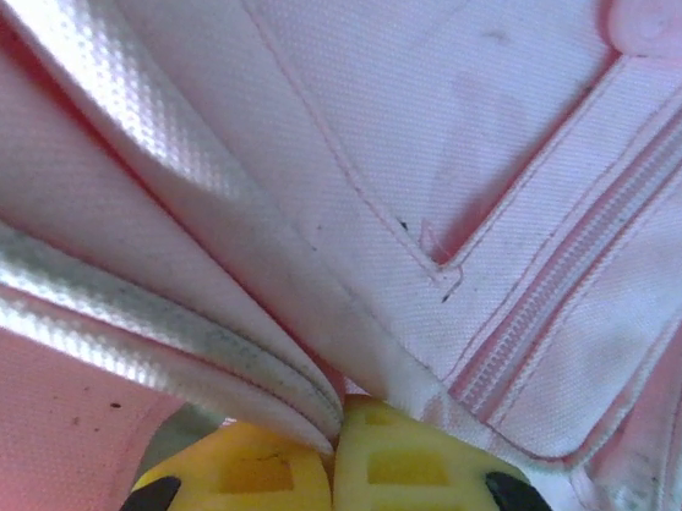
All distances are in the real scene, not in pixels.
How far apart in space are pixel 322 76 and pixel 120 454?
0.235 ft

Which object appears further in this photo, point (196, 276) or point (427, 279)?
point (427, 279)

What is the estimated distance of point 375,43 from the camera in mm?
81

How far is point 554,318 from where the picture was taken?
0.104 meters

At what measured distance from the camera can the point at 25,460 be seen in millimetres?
74

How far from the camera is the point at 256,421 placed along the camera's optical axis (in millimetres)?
65

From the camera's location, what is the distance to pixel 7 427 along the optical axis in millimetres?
72

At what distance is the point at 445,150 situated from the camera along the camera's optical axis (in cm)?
9.2

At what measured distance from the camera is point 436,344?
9.2 cm

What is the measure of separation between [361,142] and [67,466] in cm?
7.3

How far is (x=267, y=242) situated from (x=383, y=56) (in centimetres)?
4.0

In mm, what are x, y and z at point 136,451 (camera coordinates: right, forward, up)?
(-35, 80, -34)

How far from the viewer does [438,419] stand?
0.308ft

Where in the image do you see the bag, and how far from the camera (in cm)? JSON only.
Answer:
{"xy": [419, 100], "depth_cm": 8.8}

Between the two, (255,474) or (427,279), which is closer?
(255,474)

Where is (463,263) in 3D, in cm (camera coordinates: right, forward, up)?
(2.4, 9.4, -0.2)

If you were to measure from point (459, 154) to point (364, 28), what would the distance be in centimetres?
3.0
